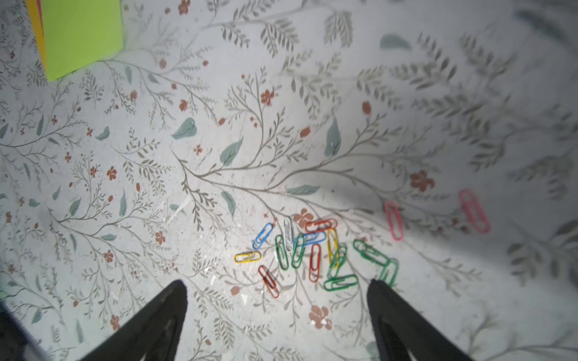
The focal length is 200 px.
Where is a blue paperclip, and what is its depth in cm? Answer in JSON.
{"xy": [262, 238], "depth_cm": 18.4}
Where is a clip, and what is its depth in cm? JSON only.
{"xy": [472, 208], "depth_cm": 13.5}
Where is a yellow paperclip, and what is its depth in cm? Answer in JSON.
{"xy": [253, 256], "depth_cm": 18.6}
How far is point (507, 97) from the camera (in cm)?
13.0
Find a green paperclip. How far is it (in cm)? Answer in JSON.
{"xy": [281, 254], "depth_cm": 17.6}
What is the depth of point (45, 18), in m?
0.303
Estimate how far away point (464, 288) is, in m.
0.136
